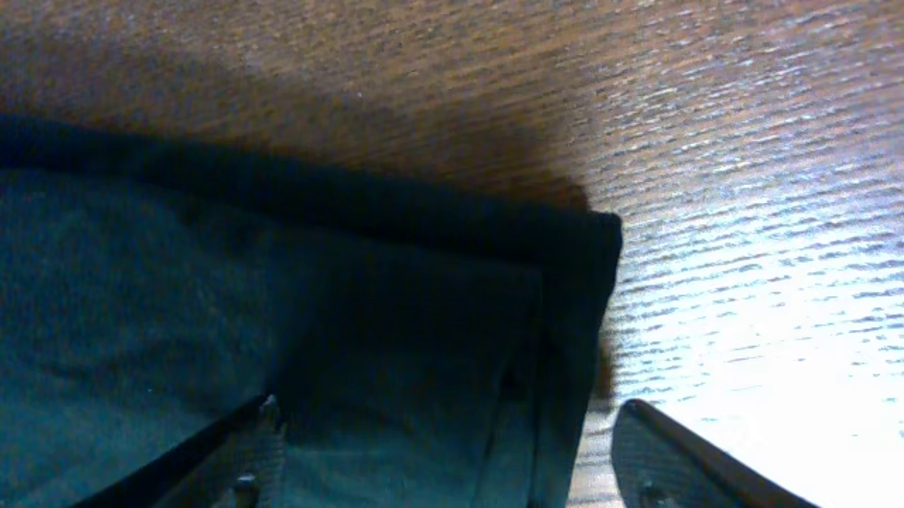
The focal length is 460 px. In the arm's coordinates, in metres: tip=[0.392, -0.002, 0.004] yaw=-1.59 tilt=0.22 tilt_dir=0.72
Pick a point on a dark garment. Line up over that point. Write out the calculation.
Dark garment: at (223, 274)
Going straight down, the gripper lands at: (449, 412)
Error right in the picture: about -0.051 m
Error up in the picture: about 0.027 m
Picture right, in the arm's axes = (cos(yaw), sin(yaw)) = (cos(-1.59), sin(-1.59)) = (-0.019, -1.000)
Picture up, in the arm's axes = (-sin(yaw), cos(yaw)) = (1.000, -0.019)
Move = error right * picture right + error up * picture up = -0.051 * (-0.019, -1.000) + 0.027 * (1.000, -0.019) = (0.028, 0.050) m
Target = tip + move = (0.392, -0.002) + (0.028, 0.050) = (0.420, 0.048) m
Distance to move = sqrt(0.028^2 + 0.050^2) = 0.057 m
Lined up to begin with (within 0.02 m)? 0.057 >= 0.02, so no
